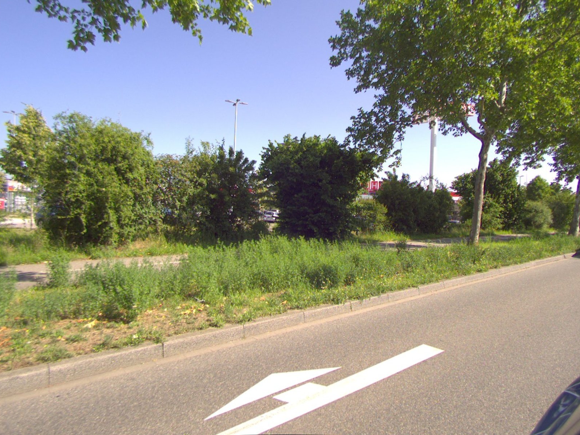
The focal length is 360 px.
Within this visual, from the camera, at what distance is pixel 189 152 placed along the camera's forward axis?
14211 millimetres

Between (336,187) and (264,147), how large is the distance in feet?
14.9

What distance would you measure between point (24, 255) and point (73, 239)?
5.03 ft

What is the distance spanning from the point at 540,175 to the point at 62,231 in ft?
264

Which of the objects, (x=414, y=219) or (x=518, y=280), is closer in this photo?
(x=518, y=280)

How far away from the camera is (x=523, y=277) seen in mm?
8999

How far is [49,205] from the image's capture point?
11.3 m

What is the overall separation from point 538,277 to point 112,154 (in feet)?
39.9

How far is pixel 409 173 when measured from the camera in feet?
80.7

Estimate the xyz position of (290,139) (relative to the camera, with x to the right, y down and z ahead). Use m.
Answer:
(0.05, -3.91, 18.57)

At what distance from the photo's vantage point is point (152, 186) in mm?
11649

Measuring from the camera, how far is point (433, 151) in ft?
205

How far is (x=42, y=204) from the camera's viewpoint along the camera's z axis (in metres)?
11.2

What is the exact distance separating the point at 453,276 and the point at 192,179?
944 cm

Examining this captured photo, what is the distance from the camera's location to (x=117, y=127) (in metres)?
11.9

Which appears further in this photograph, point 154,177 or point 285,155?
point 285,155

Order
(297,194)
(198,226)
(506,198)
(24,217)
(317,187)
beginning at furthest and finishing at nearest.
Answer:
(506,198) > (317,187) > (297,194) > (198,226) > (24,217)

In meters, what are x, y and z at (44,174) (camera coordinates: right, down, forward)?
(-7.54, -1.26, 10.97)

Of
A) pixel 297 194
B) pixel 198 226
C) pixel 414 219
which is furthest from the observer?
pixel 414 219

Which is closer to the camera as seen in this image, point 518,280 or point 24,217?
point 518,280

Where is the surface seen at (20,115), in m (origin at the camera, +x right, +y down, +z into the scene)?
(-12.53, -4.56, 16.56)

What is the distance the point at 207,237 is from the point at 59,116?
247 inches

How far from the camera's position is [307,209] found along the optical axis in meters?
16.4
